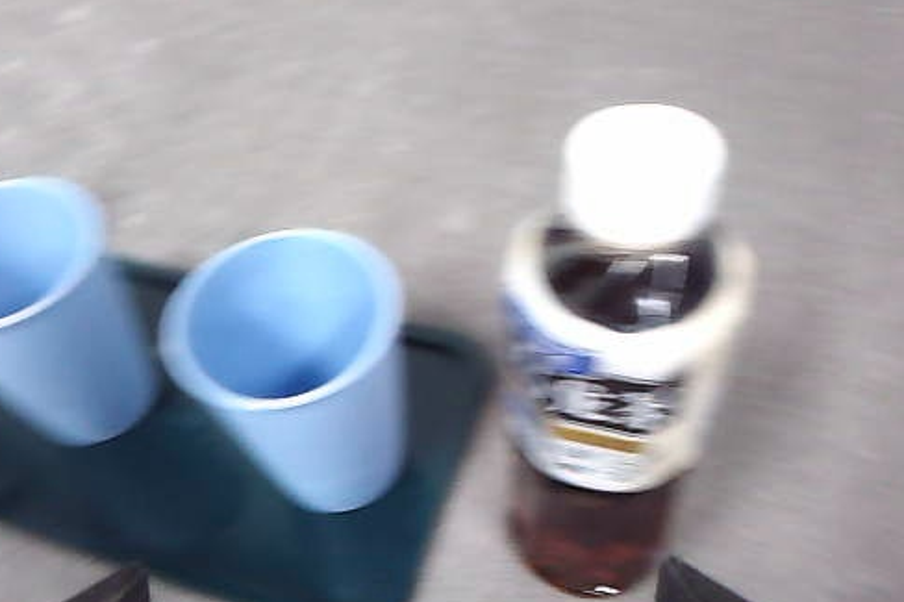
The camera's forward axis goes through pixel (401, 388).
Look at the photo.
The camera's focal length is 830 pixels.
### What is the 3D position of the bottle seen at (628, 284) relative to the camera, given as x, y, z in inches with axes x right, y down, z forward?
2.2, -1.0, 8.0

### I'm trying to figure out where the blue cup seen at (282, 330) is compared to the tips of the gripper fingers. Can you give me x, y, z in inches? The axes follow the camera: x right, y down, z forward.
-2.1, -2.2, 9.4

